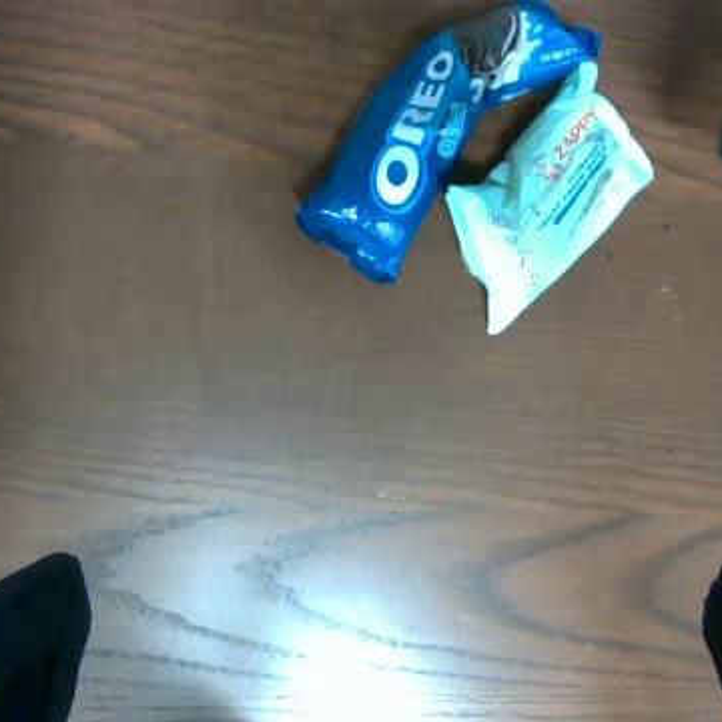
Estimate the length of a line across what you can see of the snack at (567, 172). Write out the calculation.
True span ≈ 10.6 cm
Endpoints: (468, 267), (622, 121)
Span in the image = sqrt((622 - 468)^2 + (267 - 121)^2) = 212 px
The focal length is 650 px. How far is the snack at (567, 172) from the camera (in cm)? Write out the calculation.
Distance from the camera = focal length * true span / span in the image = 650 * 10.6 / 212 = 32.5 cm
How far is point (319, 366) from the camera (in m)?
0.347
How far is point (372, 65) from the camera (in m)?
0.351
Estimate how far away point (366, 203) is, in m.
0.318
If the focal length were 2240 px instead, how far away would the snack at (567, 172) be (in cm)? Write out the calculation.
Distance from the camera = focal length * true span / span in the image = 2240 * 10.6 / 212 = 112.0 cm
